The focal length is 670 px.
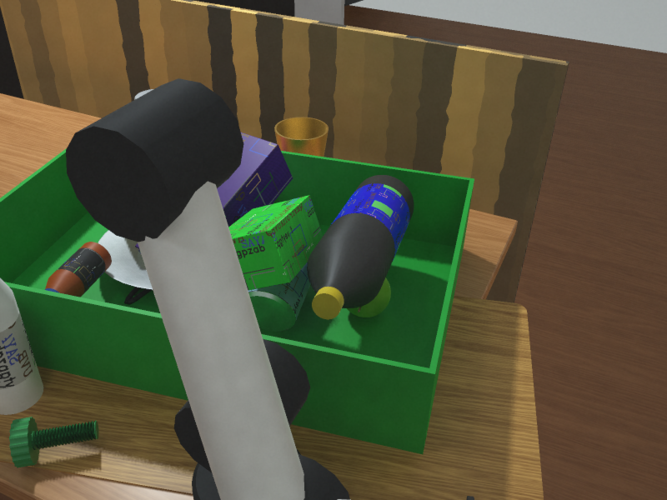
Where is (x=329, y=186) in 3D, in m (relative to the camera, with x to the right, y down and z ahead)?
(-0.006, -0.097, 1.026)

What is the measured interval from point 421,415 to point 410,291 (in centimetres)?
27.8

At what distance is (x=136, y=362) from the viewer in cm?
75.5

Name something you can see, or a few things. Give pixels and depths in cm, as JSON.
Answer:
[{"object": "box", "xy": [275, 241], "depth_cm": 71.1}, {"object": "bolt", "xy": [37, 440], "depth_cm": 68.3}, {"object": "bottle", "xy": [359, 246], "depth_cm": 73.3}]

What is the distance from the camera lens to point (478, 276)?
0.976 m

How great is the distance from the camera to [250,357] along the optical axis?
47.5 centimetres

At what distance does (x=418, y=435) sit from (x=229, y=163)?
36.9 cm

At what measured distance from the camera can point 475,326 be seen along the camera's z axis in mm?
884

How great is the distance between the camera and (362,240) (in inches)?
29.22

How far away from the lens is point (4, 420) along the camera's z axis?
2.429 ft

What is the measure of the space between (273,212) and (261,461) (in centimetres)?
36.5

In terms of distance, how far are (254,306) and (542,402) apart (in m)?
1.426

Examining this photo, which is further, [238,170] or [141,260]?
[141,260]

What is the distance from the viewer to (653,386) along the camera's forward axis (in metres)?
2.065

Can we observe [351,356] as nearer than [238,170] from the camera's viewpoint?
Yes

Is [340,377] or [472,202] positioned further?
[472,202]

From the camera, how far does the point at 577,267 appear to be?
2.558 m

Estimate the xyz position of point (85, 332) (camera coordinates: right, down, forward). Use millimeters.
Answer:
(-276, 92, 750)
